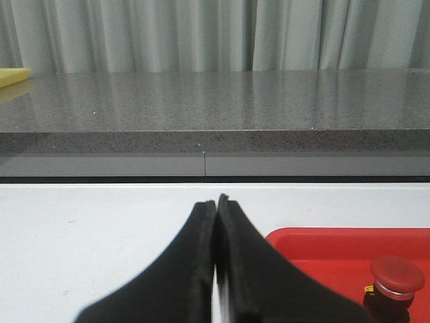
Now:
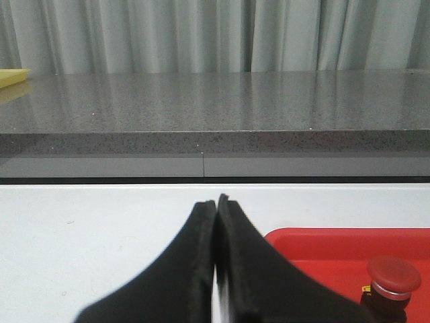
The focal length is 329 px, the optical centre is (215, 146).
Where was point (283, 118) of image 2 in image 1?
[285, 118]
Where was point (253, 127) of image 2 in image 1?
[255, 126]
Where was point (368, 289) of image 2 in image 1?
[371, 289]
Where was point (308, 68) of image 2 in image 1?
[309, 67]
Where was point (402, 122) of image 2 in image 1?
[404, 122]
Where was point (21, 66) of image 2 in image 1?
[22, 66]
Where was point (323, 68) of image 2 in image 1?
[324, 68]
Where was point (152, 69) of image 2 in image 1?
[153, 69]
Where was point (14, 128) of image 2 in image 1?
[15, 127]
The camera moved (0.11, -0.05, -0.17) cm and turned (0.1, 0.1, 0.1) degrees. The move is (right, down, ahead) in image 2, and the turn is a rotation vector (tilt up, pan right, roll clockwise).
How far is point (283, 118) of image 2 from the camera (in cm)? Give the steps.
In image 1: (285, 118)
Lens distortion: small
Without the rotation = (285, 118) rotated by (-0.1, -0.1, -0.1) degrees = (284, 118)
Shift in x = 284 - 283 = 1 px, too small to triangulate
Depth by eye ≈ 59.6 cm
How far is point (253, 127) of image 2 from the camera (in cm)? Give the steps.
In image 1: (255, 126)
Lens distortion: small
Without the rotation = (255, 126) rotated by (-0.1, -0.1, -0.1) degrees = (254, 127)
Shift in x = 254 - 253 = 1 px, too small to triangulate
Depth by eye ≈ 55.3 cm
